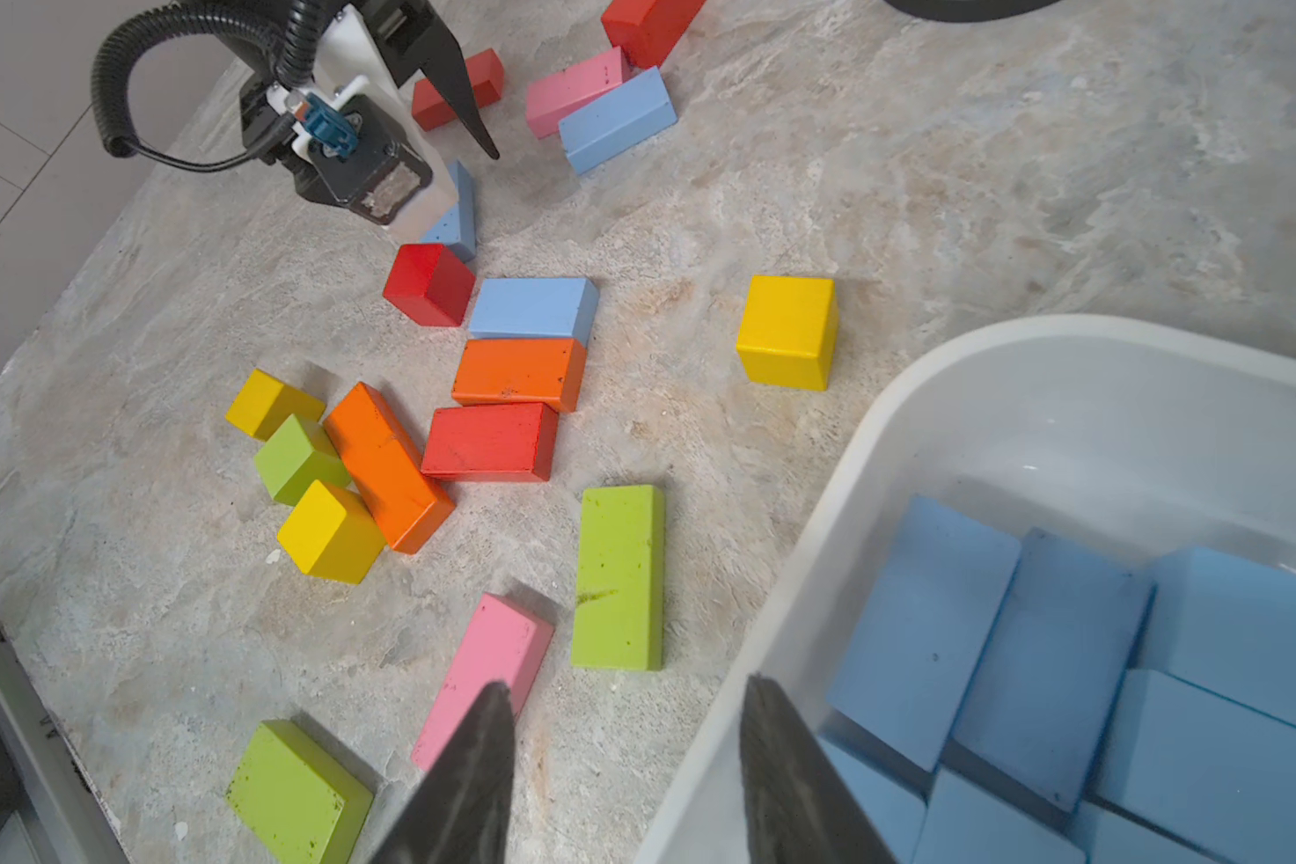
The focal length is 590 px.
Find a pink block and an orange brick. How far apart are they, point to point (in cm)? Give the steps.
Pink block: at (596, 77), depth ~ 33.6 cm
Orange brick: at (408, 502), depth ~ 27.0 cm
Difference across the image ~ 22.6 cm
Depth difference = 33.6 - 27.0 = 6.6 cm
Straight-line distance = sqrt(difference across the image**2 + depth difference**2) = sqrt(22.6**2 + 6.6**2) = 23.5 cm
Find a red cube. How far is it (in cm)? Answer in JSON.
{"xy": [432, 282], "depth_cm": 30.0}
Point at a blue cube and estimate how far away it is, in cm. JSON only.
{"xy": [930, 612], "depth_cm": 16.1}
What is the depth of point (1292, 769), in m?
0.127
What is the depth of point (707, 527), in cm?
22.7
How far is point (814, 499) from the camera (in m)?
0.216
